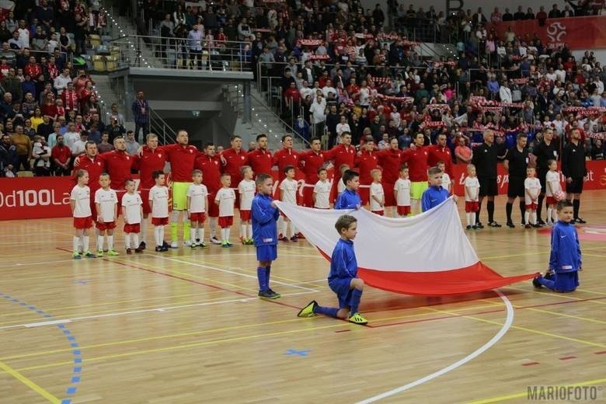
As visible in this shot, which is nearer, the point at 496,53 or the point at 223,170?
the point at 223,170

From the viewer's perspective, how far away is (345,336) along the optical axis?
895cm

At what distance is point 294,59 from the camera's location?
31.4m

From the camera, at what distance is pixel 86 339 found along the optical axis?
360 inches

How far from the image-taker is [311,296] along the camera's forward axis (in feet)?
37.9

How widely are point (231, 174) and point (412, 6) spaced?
24862 mm

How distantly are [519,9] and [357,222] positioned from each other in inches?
1364

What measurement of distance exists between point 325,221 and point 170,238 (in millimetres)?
8805

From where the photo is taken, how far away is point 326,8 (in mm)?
36688

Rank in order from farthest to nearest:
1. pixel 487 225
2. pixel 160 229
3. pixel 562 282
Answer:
pixel 487 225, pixel 160 229, pixel 562 282

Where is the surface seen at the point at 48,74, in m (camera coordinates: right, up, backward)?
(-7.86, 3.92, -26.03)

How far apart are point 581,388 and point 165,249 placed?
1130cm

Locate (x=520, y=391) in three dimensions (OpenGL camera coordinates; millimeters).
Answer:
(1741, -1523, -6754)

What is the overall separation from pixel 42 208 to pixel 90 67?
632 cm

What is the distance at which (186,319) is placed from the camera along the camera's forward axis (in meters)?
10.1

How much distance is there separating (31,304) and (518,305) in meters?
6.42

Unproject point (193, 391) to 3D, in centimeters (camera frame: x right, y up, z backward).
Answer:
(-91, -158, -703)

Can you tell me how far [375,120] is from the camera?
95.1 feet

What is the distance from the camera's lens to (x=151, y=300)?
452 inches

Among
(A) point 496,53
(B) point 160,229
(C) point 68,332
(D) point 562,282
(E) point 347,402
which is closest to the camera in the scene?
(E) point 347,402

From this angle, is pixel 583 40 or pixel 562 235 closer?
pixel 562 235

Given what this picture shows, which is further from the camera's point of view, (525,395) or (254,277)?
(254,277)

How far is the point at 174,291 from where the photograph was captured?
12.1m
